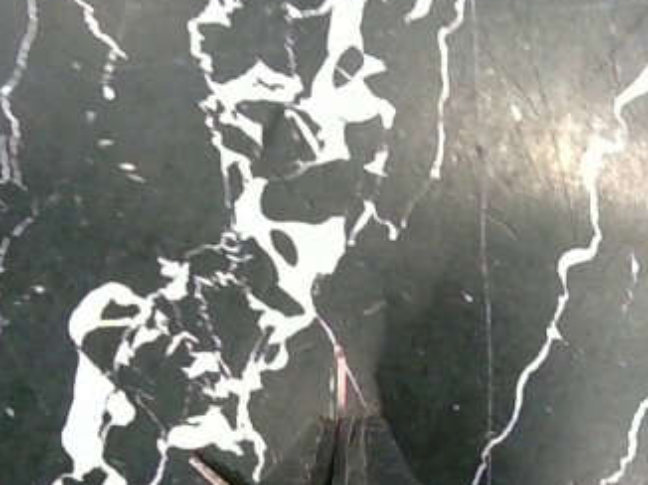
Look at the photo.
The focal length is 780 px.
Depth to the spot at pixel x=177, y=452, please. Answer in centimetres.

About 19.3 centimetres.

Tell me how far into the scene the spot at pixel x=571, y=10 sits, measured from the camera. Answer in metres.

I'd say 0.170 metres.

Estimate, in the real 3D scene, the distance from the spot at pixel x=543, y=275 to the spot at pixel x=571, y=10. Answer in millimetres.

That's roughly 56 millimetres.

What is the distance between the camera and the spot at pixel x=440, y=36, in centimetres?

I'd estimate 17.6 centimetres.

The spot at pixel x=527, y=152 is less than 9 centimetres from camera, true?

no

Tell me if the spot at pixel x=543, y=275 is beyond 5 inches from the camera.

yes

